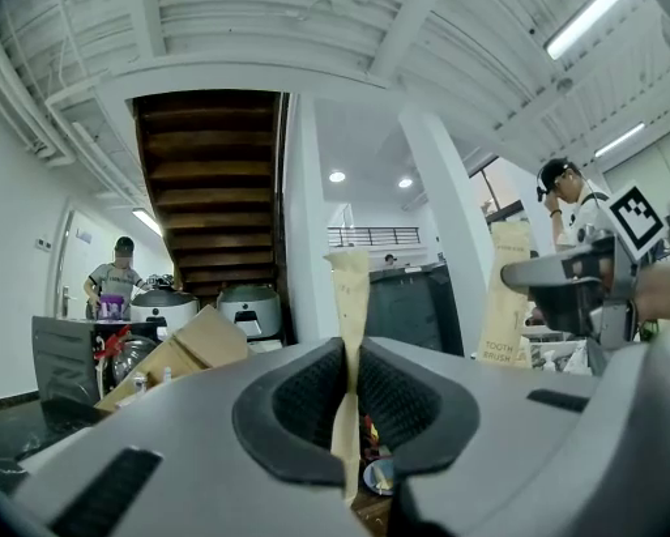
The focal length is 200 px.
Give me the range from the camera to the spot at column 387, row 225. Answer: approximately 620.0 centimetres
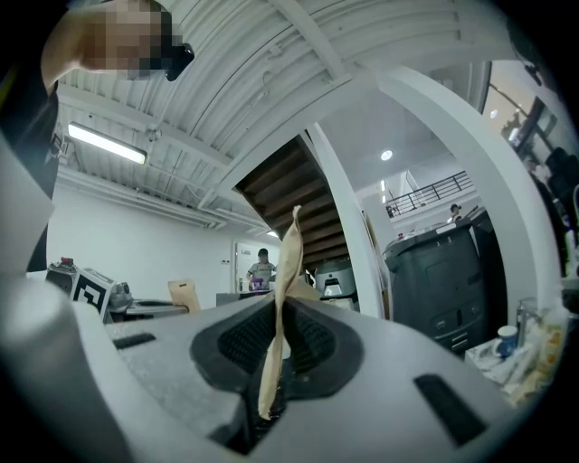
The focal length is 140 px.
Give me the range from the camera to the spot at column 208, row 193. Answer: approximately 192.7 centimetres
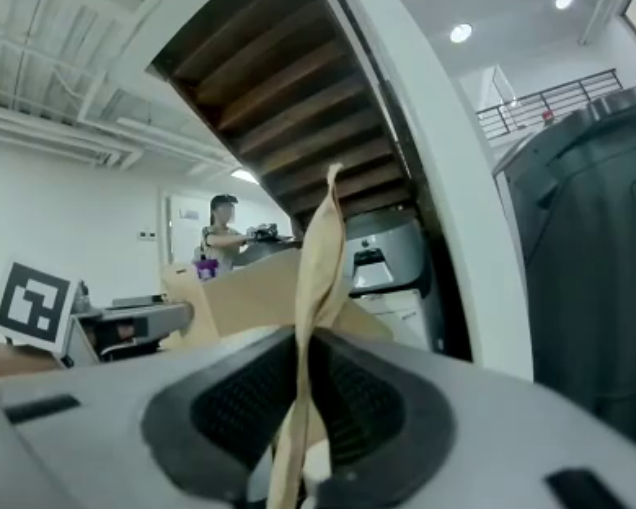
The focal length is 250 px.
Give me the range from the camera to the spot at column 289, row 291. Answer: approximately 63.0 centimetres
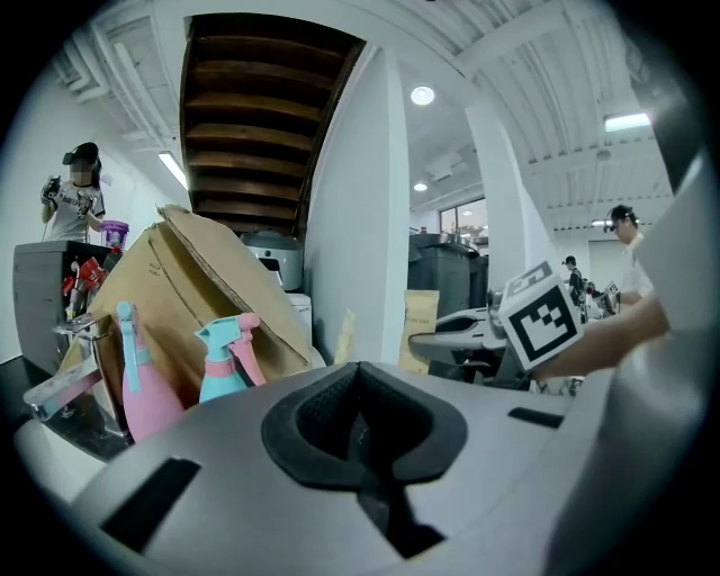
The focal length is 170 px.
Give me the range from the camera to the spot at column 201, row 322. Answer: approximately 14.6 centimetres
